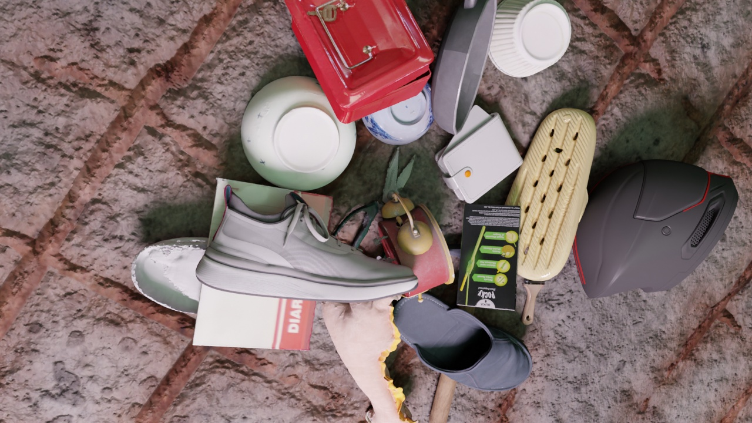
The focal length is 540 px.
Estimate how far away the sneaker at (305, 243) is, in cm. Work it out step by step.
Edges: (201, 257), (418, 281)
Real size across the view ≈ 26.4 cm
Size in the image = sqrt((418 - 201)^2 + (281 - 257)^2) = 218 px
Depth = focal length * real size / size in the image = 540 * 26.4 / 218 = 65.4 cm
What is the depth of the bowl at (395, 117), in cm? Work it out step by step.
Edges: (363, 124), (430, 88)
Real size across the view ≈ 10.3 cm
Size in the image = sqrt((430 - 363)^2 + (124 - 88)^2) = 76 px
Depth = focal length * real size / size in the image = 540 * 10.3 / 76 = 73.2 cm
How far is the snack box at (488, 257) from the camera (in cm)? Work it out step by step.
Edges: (490, 205), (486, 308)
Real size across the view ≈ 15.0 cm
Size in the image = sqrt((490 - 486)^2 + (308 - 205)^2) = 103 px
Depth = focal length * real size / size in the image = 540 * 15.0 / 103 = 78.6 cm
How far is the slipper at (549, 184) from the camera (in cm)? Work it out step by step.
Edges: (579, 109), (521, 277)
Real size across the view ≈ 26.8 cm
Size in the image = sqrt((579 - 521)^2 + (277 - 109)^2) = 178 px
Depth = focal length * real size / size in the image = 540 * 26.8 / 178 = 81.3 cm
